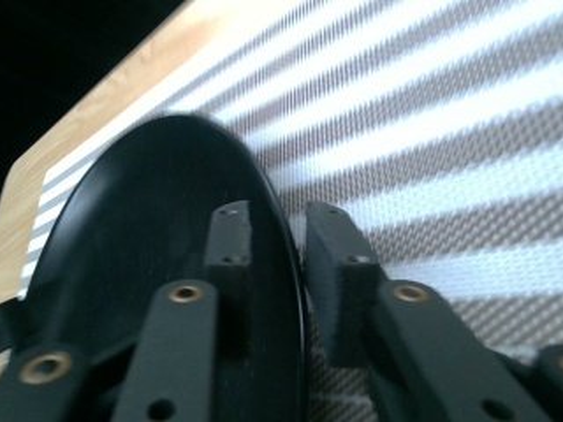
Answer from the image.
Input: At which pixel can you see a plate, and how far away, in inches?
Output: (x=146, y=211), 7.4 inches
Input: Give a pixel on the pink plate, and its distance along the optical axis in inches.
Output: I can't find the pink plate in this picture.
